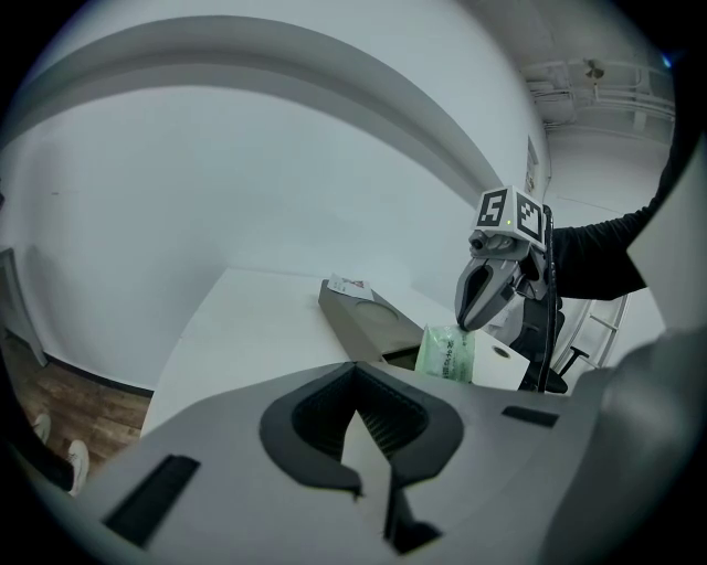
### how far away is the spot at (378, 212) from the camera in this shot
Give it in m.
0.613

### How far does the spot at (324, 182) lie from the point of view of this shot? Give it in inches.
19.4

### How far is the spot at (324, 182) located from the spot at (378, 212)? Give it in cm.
23.2

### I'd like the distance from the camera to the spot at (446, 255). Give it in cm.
88.7

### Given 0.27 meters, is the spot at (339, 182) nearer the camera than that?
Nope.

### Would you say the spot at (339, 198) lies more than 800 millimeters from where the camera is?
Nope.

